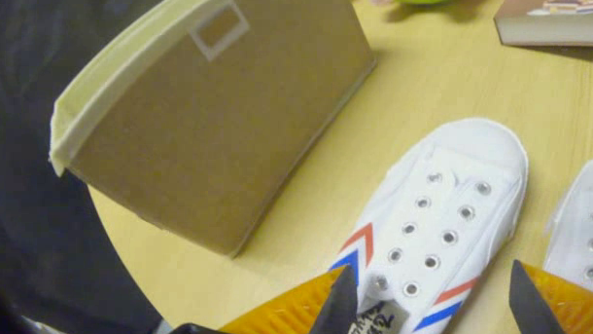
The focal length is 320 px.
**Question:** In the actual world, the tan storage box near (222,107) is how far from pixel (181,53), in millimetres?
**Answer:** 55 millimetres

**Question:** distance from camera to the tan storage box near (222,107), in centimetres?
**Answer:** 22.0 centimetres

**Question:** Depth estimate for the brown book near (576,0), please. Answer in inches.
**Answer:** 7.0 inches

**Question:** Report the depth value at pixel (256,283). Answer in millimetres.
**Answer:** 254 millimetres

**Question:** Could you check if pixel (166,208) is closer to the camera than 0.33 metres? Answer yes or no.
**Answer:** yes

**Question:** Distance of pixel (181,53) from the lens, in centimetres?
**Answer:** 18.0 centimetres

